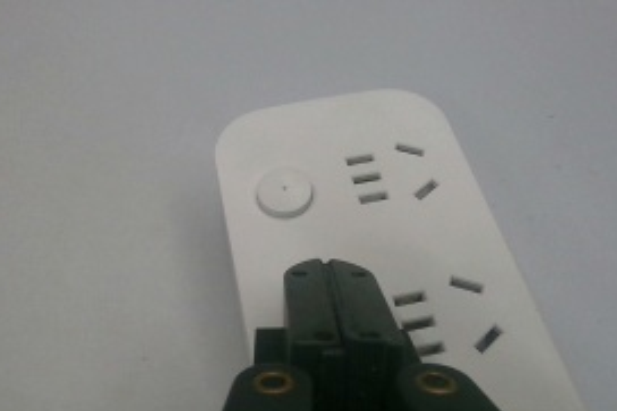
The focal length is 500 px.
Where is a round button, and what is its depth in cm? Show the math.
Pixel: (286, 194)
Endpoints: (257, 197), (311, 188)
Size in the image = √((311 - 257)² + (197 - 188)²) = 55 px
Real size ≈ 1.4 cm
Depth = focal length × real size / size in the image = 500 × 1.4 / 55 = 12.7 cm
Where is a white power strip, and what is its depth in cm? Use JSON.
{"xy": [382, 228], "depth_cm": 12.4}
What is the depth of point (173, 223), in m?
0.16
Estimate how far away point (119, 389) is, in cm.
13.9
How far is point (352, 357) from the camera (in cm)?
7.1
